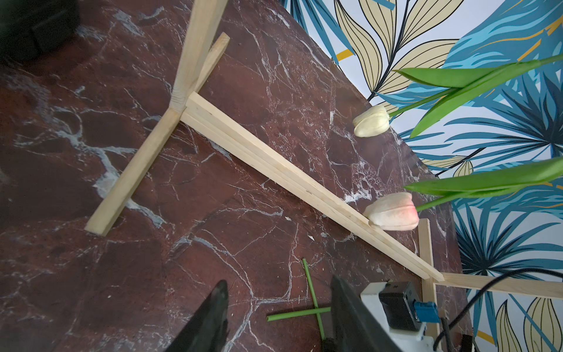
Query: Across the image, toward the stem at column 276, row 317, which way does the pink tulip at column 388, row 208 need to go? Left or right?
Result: left
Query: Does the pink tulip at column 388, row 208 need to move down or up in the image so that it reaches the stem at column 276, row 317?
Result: down
